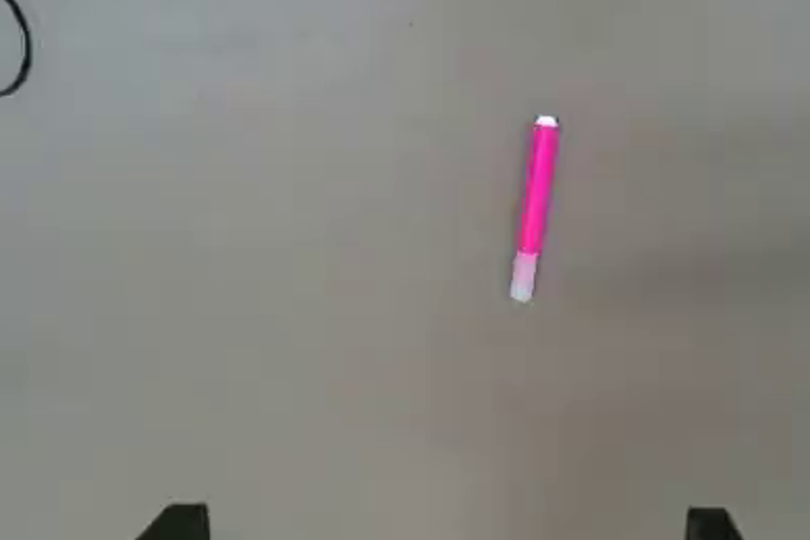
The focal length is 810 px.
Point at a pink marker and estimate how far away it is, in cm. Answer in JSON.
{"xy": [541, 165], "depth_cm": 55.8}
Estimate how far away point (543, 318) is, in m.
0.59
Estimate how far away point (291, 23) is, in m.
0.55
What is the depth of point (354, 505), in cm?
62.8
